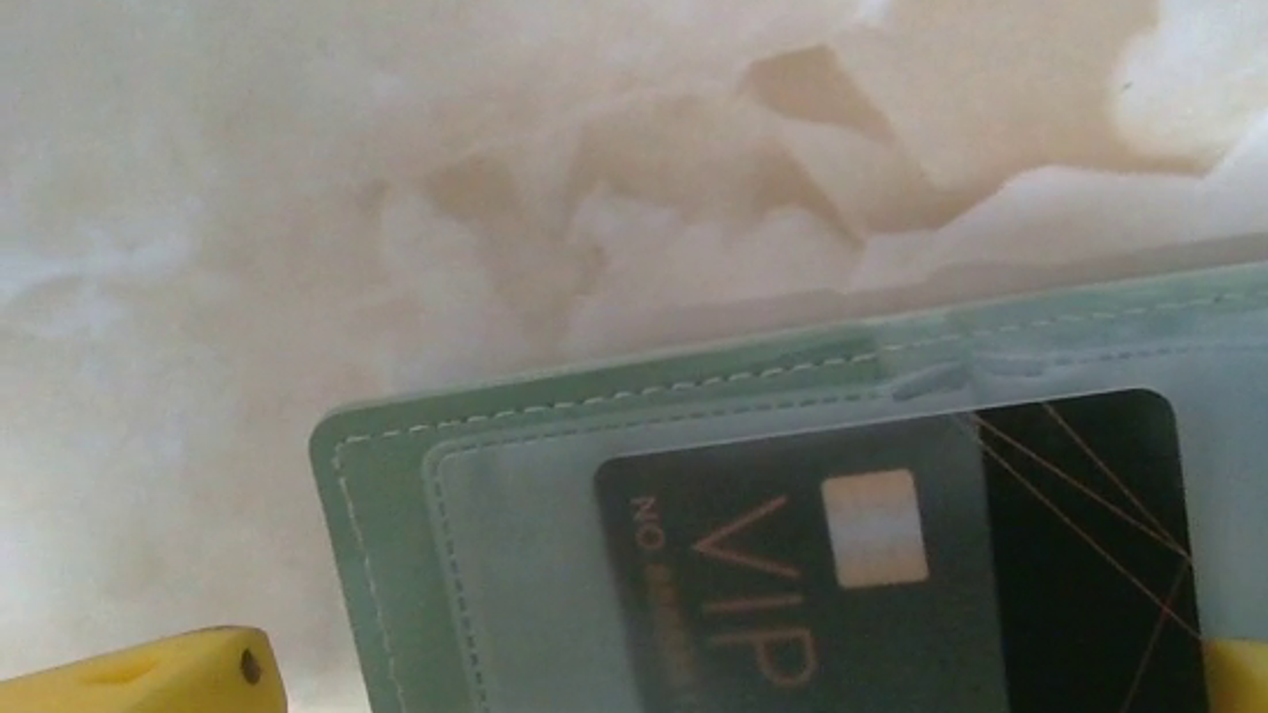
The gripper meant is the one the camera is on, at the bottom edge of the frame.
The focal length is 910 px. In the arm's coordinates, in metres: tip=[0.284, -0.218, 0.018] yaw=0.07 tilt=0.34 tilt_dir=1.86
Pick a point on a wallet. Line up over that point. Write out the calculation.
Wallet: pixel (841, 606)
Where the gripper would land: (729, 680)
Gap right in the picture: about 0.011 m
Gap up in the picture: about 0.010 m
Picture right, in the arm's axes = (cos(yaw), sin(yaw)) = (cos(0.07), sin(0.07)) = (0.998, 0.070)
Picture up, in the arm's axes = (-sin(yaw), cos(yaw)) = (-0.070, 0.998)
Move = gap right * picture right + gap up * picture up = 0.011 * (0.998, 0.070) + 0.010 * (-0.070, 0.998) = (0.010, 0.011) m
Target = tip + move = (0.284, -0.218) + (0.010, 0.011) = (0.294, -0.207) m
Distance to move = sqrt(0.010^2 + 0.011^2) = 0.015 m
Lined up to begin with (within 0.02 m)? 0.015 < 0.02, so yes
